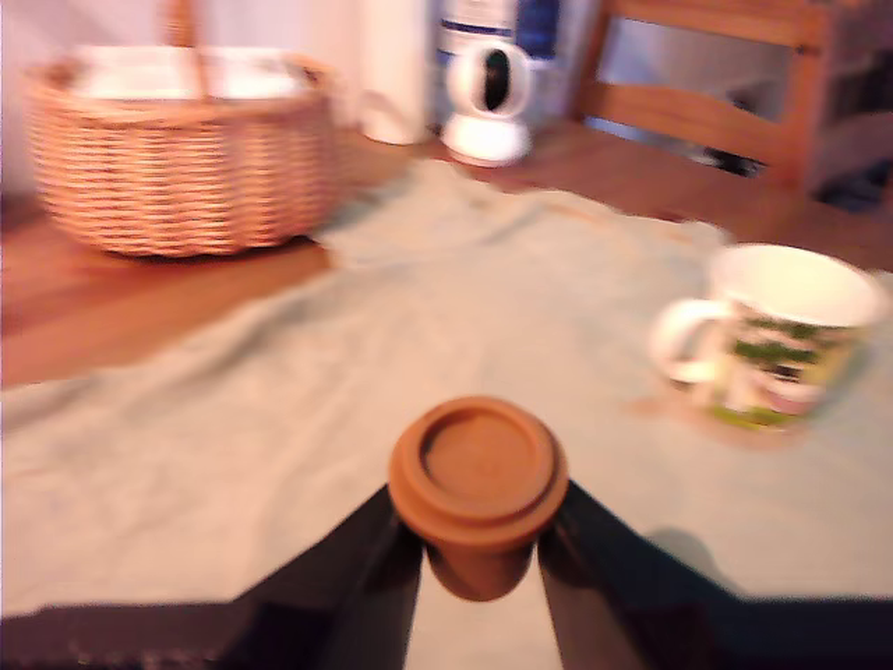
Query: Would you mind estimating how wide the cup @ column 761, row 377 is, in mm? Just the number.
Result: 83
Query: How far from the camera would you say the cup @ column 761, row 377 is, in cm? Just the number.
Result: 33.3
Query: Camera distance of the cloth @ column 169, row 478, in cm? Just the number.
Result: 30.6
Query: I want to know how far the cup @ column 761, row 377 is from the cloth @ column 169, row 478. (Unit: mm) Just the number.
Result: 304
